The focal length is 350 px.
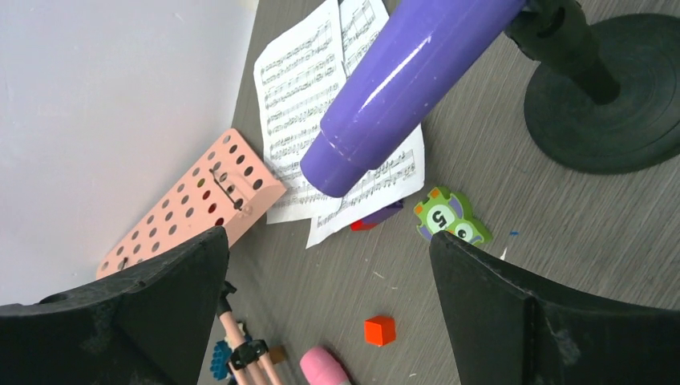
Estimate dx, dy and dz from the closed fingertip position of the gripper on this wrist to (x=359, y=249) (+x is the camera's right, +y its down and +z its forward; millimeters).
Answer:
(33, 47, 288)

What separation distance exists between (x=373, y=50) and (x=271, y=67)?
0.50 metres

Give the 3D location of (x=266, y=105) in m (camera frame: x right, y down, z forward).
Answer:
(-0.116, -0.154, 0.584)

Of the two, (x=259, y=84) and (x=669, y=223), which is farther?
(x=259, y=84)

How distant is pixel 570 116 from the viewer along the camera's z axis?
0.837 feet

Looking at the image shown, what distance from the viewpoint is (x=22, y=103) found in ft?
1.65

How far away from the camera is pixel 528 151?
0.30 m

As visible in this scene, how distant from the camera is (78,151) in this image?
57.1 cm

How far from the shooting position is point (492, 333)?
0.09m

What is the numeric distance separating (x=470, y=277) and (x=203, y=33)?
647 millimetres

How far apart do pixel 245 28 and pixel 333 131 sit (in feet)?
2.01

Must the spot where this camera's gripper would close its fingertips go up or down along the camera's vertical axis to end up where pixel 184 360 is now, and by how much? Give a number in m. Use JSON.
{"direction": "down", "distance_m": 0.033}

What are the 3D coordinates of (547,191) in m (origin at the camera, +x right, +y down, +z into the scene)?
(0.175, -0.005, 0.286)

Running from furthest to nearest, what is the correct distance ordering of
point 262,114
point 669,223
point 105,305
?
point 262,114
point 669,223
point 105,305

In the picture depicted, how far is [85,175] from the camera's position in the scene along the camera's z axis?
593 mm

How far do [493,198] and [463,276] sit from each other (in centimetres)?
22.9

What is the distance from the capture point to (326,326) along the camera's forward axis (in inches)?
19.01

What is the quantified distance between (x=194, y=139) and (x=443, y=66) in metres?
0.66

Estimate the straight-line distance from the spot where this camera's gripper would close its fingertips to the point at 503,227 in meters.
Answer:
0.22

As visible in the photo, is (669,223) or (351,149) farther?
(669,223)

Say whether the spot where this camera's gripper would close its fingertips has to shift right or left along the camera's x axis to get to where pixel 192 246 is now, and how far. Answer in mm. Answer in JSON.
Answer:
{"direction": "left", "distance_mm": 46}

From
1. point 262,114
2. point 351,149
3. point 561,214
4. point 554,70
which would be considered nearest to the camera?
point 351,149

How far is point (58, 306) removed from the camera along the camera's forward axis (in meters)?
0.07

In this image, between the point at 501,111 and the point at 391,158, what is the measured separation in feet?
0.37

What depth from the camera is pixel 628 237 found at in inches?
9.77

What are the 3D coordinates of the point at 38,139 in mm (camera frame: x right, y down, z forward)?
(-462, -88, 532)

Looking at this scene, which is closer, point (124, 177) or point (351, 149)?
point (351, 149)
